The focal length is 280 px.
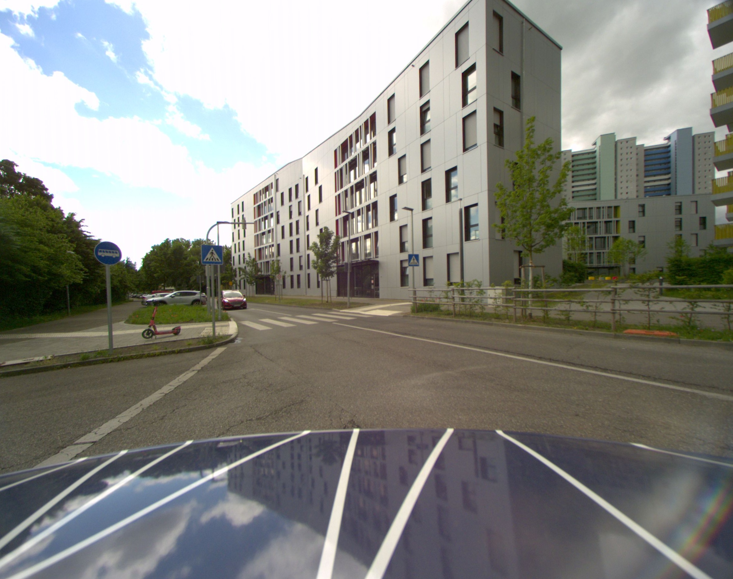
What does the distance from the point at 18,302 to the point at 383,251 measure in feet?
75.4

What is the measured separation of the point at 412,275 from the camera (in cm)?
2194

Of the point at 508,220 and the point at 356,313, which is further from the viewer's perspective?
the point at 356,313

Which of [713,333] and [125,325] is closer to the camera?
[713,333]

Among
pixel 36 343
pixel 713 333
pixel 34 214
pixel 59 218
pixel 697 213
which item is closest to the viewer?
pixel 713 333

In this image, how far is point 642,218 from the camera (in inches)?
2014

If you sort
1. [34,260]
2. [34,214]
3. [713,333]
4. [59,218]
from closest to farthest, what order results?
[713,333]
[34,260]
[34,214]
[59,218]

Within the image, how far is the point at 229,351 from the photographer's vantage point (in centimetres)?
769

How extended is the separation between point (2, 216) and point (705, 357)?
22.1m

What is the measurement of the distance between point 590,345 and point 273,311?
18224mm

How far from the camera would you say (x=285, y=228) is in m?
47.0

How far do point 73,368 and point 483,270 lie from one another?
1754cm

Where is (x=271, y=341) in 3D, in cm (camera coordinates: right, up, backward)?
(-304, -167, -875)

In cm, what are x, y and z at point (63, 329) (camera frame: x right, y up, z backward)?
(-1316, -174, -1160)

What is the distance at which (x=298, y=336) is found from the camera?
31.1 feet

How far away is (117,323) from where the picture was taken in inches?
525

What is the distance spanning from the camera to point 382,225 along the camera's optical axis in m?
25.0

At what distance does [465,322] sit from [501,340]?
272 centimetres

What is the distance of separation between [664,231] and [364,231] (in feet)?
188

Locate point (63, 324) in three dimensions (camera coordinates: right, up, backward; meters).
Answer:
(-14.83, -1.71, -13.06)

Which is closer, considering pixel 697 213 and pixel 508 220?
pixel 508 220

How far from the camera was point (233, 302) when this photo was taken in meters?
22.1

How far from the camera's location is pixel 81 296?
79.0ft
